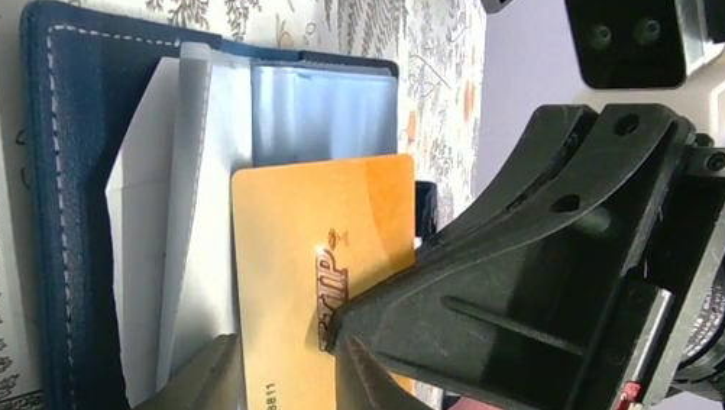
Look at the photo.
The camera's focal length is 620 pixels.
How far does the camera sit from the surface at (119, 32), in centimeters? 10.8
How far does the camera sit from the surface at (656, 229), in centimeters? 19.7
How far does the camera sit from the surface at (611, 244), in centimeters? 19.4
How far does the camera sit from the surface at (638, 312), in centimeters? 18.7
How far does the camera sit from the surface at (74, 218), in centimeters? 9.8
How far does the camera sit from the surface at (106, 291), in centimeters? 10.7
